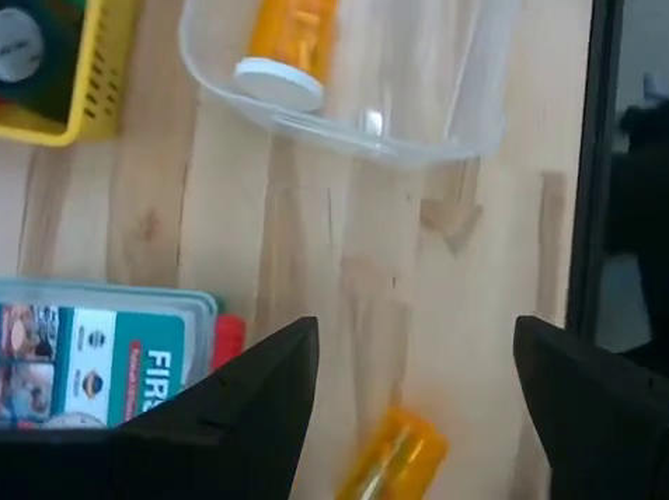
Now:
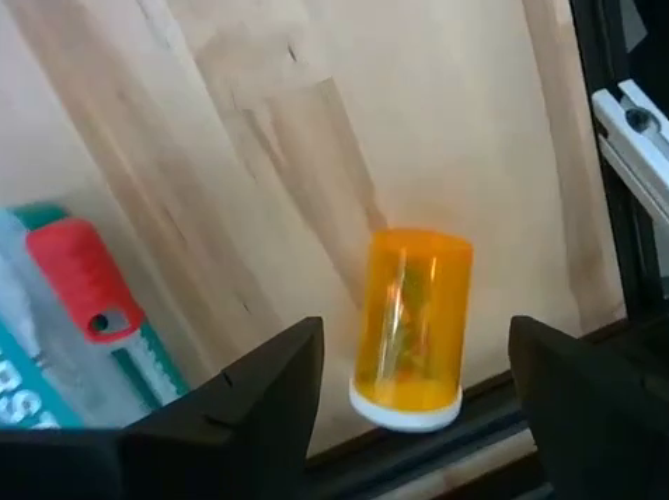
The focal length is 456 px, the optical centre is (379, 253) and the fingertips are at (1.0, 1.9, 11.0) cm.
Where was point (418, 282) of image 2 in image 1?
[406, 452]
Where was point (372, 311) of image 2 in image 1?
[367, 457]
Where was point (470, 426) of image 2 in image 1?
out of view
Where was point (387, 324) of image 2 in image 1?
[372, 472]
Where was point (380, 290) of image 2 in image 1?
[379, 444]
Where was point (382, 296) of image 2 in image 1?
[378, 448]
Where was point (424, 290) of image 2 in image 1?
[406, 460]
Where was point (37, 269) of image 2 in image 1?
[211, 339]
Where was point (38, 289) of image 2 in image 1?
[205, 349]
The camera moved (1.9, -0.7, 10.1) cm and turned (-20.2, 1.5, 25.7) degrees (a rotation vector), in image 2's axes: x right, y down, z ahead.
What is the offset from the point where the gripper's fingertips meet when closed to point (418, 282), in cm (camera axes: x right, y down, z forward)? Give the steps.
Match in image 1: (406, 452)
Lens distortion: small, but there's too little parallax to triangulate reliably
Depth ≈ 17.1 cm
Right of the camera = (x - centre x) × depth / focal length = (418 - 379) × 17.1 / 456 = 1.5 cm
Down from the camera = (y - centre y) × depth / focal length = (282 - 253) × 17.1 / 456 = 1.1 cm
Offset = (right, down, depth) - fingertips = (1.5, 1.1, 17.1) - (1.0, 1.9, 11.0) = (0.5, -0.8, 6.1) cm
Would the fingertips close on that exact spot? no
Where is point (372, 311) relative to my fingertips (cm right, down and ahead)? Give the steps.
Match in image 1: (367, 457)
Lens distortion: small
Without the rotation = (367, 457) rotated by (20.2, -1.5, -25.7) degrees = (405, 278)
Parallax in x = 405 - 372 = 33 px
Pixels from centre = 405 - 379 = 26 px
Depth = (focal length × move right - pixels from centre × move ahead) / parallax = (456 × 1.9 - 26 × 10.1) / 33 = (866.4 - 262.6) / 33 = 603.8 / 33 = 18.3 cm
Right of the camera = (x - centre x) × depth / focal length = (372 - 379) × 18.3 / 456 = -0.3 cm
Down from the camera = (y - centre y) × depth / focal length = (311 - 253) × 18.3 / 456 = 2.3 cm
Offset = (right, down, depth) - fingertips = (-0.3, 2.3, 18.3) - (1.0, 1.9, 11.0) = (-1.3, 0.4, 7.3) cm
Would the fingertips close on that exact spot? no
